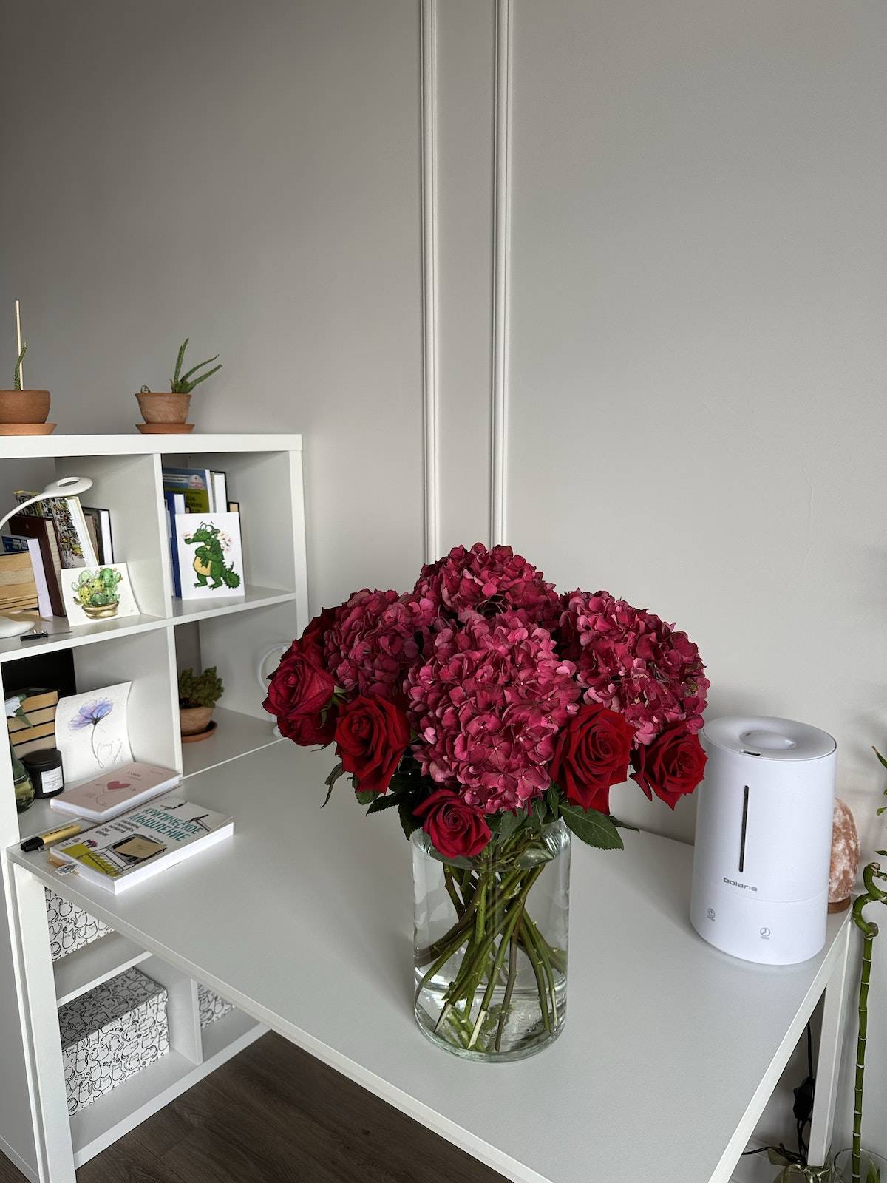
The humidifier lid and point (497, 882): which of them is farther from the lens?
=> That would be the humidifier lid.
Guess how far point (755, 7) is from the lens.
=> I'd estimate 1.42 m.
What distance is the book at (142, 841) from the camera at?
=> Roughly 1.60 m.
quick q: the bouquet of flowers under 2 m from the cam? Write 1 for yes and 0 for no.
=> 1
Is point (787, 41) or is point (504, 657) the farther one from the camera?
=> My answer is point (787, 41).
